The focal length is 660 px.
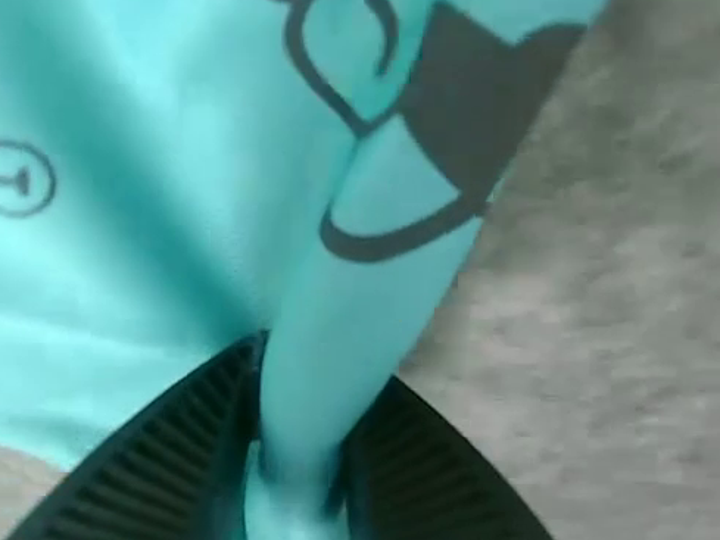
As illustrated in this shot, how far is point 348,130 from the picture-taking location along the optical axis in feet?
0.364

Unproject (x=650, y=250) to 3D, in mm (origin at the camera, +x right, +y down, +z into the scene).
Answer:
(56, -4, 131)

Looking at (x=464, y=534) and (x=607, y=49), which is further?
(x=607, y=49)

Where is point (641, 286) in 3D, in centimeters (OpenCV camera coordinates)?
(5.6, 0.3, 13.5)

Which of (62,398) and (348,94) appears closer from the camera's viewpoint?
(348,94)

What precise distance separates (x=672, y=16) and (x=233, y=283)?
89 millimetres

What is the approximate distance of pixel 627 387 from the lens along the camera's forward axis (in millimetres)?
149

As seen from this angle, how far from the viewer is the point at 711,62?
11.2 centimetres

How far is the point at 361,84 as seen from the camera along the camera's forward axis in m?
0.107

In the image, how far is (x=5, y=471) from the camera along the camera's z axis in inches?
6.39

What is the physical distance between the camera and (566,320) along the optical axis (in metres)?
0.139

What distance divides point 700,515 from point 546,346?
0.226ft

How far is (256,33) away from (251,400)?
63mm

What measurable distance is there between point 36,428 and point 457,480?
0.310 ft

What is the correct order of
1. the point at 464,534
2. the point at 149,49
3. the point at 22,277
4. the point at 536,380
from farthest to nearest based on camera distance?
the point at 536,380 → the point at 22,277 → the point at 149,49 → the point at 464,534

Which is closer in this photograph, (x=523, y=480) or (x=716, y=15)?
(x=716, y=15)

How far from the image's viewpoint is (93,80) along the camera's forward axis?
0.108 meters

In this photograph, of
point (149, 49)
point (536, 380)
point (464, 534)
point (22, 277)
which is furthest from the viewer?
point (536, 380)

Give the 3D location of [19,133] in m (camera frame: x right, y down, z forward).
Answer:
(-0.058, -0.023, 0.112)

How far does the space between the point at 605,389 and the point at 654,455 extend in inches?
0.98

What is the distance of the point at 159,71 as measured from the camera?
107 millimetres

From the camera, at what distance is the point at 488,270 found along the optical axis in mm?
133
